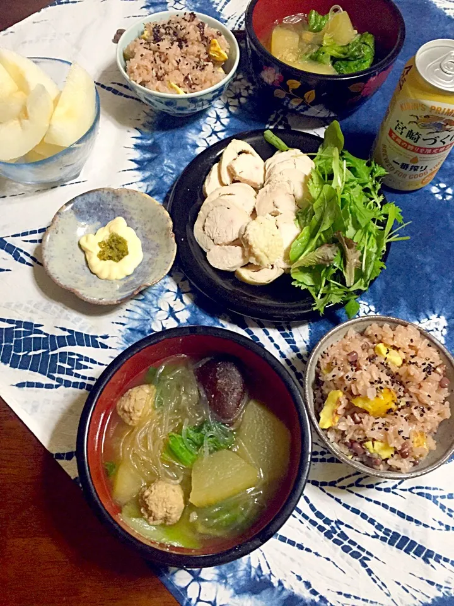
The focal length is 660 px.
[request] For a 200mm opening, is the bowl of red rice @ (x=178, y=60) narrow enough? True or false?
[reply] True.
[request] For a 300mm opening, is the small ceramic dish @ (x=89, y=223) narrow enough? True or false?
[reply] True.
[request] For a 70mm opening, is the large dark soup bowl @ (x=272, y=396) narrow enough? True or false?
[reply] False.
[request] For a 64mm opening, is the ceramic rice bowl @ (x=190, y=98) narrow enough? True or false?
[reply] False.
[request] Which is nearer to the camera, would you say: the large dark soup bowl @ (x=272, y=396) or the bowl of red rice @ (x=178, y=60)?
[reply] The large dark soup bowl.
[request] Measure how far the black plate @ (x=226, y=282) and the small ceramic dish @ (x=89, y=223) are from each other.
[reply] Approximately 137mm.
